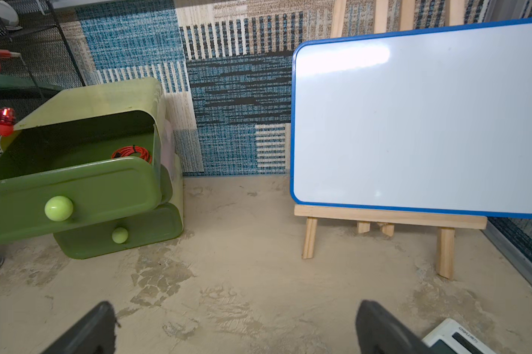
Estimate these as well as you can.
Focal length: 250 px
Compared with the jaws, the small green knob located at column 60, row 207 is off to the left.
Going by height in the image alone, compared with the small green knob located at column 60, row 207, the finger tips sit lower.
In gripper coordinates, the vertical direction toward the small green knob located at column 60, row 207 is down.
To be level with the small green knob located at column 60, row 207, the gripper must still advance 153 mm.
